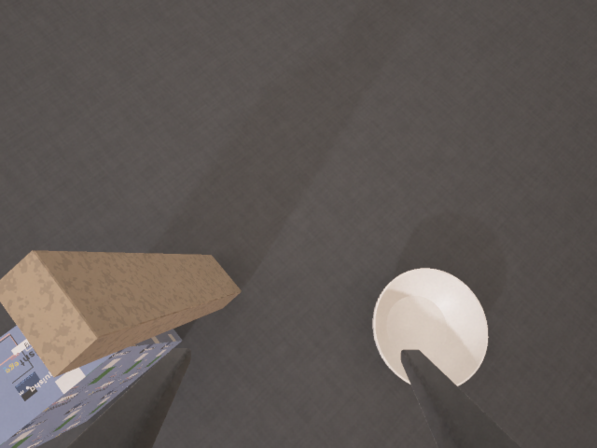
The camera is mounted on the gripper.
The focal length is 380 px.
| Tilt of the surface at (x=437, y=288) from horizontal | 50° |
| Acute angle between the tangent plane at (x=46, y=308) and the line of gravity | 74° |
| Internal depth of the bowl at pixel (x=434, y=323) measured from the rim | 3 centimetres |
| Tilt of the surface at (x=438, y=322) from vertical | 90° |
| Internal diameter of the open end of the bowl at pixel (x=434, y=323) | 10 centimetres |
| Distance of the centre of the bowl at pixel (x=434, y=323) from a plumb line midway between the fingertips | 13 centimetres |
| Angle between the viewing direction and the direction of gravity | 16° |
